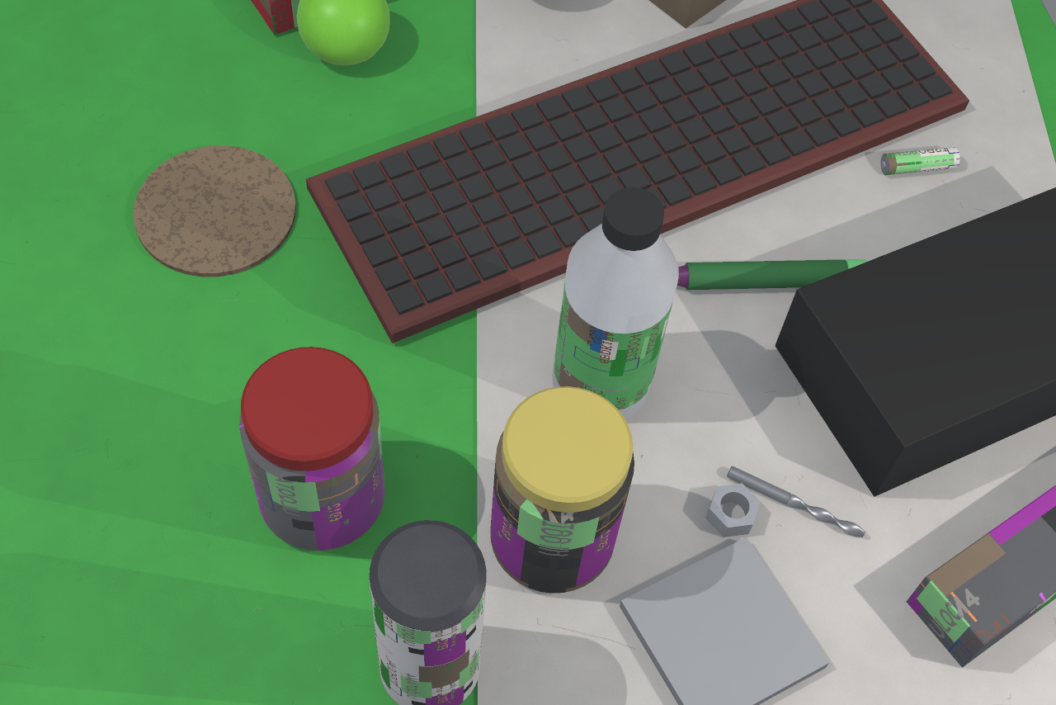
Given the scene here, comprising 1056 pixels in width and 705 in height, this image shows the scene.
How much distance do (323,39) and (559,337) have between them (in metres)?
0.28

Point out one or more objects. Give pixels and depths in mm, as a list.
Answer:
- coaster (214,210): 888 mm
- nut (737,498): 797 mm

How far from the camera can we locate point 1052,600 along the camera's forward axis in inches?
30.68

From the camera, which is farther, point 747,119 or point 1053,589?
point 747,119

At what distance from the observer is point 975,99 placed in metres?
0.97

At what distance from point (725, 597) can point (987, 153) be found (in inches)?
15.15

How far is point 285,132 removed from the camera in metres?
0.93

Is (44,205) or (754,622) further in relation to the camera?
(44,205)

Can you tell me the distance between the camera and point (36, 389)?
2.691 ft

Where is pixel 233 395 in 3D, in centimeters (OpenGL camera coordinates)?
(-17.3, -2.6, -82.5)

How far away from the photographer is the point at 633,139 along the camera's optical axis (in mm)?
921

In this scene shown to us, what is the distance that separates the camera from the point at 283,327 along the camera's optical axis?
2.792ft

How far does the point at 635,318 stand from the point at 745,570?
0.519ft

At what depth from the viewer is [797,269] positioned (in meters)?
0.87

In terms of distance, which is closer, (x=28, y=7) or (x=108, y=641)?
(x=108, y=641)

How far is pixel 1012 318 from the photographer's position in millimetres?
803

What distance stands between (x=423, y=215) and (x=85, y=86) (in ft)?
0.85

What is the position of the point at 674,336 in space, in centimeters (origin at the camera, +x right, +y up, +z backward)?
(9.0, 1.0, -86.0)
